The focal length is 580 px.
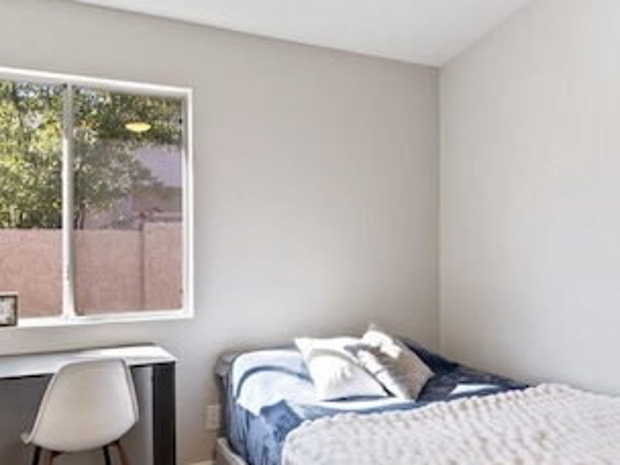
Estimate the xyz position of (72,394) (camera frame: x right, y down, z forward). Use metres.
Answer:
(-0.98, 0.67, 2.34)

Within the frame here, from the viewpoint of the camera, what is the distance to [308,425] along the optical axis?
2356mm

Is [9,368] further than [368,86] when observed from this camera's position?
No

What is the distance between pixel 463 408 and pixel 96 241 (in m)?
2.03

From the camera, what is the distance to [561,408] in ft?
8.47

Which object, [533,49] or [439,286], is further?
[439,286]

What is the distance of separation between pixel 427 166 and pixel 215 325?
184cm

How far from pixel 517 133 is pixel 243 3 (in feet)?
5.68

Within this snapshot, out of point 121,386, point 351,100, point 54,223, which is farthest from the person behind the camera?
point 351,100

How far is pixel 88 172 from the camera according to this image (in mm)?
3062

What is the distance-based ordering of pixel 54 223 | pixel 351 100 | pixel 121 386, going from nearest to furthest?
pixel 121 386 → pixel 54 223 → pixel 351 100

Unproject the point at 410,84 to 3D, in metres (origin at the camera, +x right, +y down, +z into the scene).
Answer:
(0.69, -1.00, 3.99)

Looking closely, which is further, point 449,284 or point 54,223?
point 449,284

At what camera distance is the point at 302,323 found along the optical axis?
3.53 m

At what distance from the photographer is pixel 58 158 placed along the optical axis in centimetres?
300

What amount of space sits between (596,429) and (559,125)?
5.37 ft

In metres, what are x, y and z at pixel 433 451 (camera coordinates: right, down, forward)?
(0.44, 0.79, 2.05)

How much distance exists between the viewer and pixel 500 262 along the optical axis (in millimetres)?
3563

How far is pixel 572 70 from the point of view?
3116mm

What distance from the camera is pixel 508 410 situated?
2.57 meters

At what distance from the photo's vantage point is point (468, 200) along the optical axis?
383 centimetres

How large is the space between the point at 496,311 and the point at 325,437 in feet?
5.80

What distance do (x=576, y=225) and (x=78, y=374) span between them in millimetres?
2558
